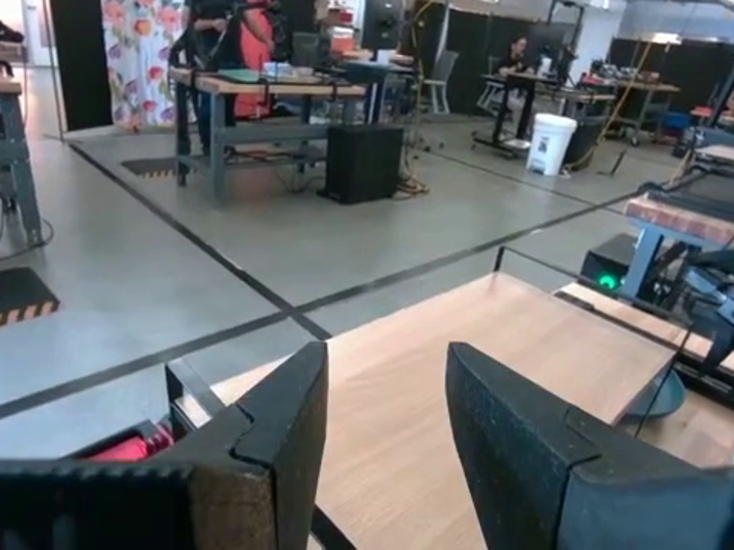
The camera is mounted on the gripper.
3D dist pixel <188, 278> to pixel <66, 98> = 3.39 m.
pixel <246, 333> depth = 2.24 m.
estimated depth of pixel <546, 208> = 4.70 m.
closer one (pixel <188, 278>, pixel <465, 446>) = Pixel <465, 446>.
estimated depth of pixel <627, 66> = 5.84 m.
depth at pixel <66, 98> = 4.73 m.
depth at pixel <185, 318> = 2.27 m.
